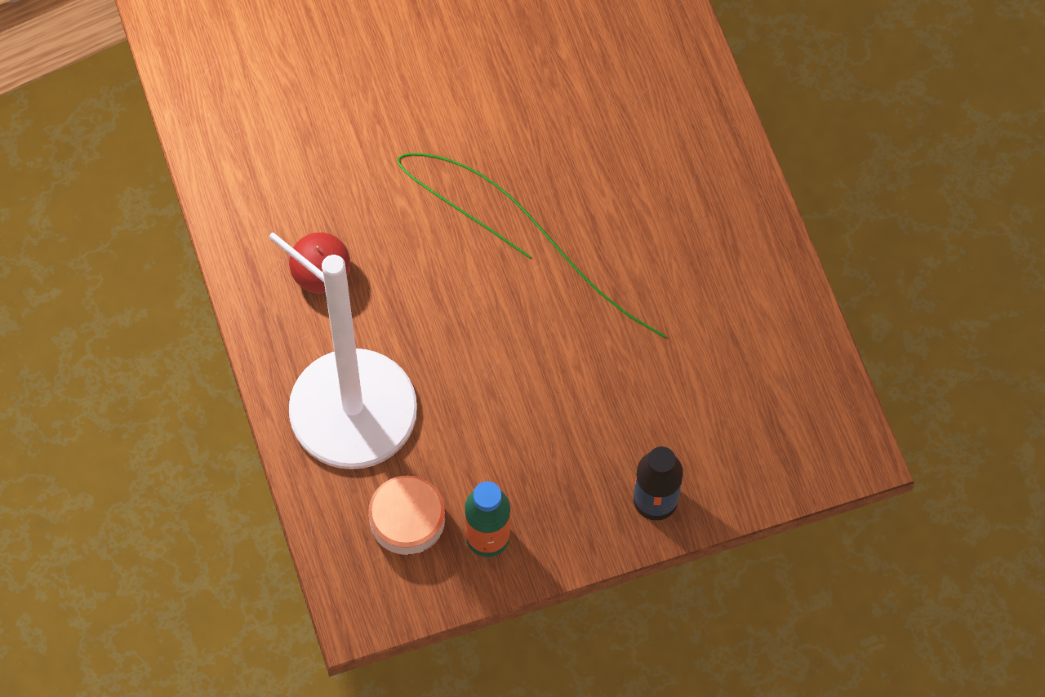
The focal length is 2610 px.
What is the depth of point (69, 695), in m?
3.548
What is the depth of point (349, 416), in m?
2.979
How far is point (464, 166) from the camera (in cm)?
312.2
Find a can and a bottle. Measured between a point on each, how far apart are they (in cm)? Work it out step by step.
Can: at (406, 515), depth: about 290.8 cm
Bottle: at (487, 520), depth: about 283.2 cm
Offset across the image: about 9.1 cm
Depth offset = 290.8 - 283.2 = 7.6 cm
Total distance = sqrt(offset across the image^2 + depth offset^2) = sqrt(9.1^2 + 7.6^2) = 11.9 cm
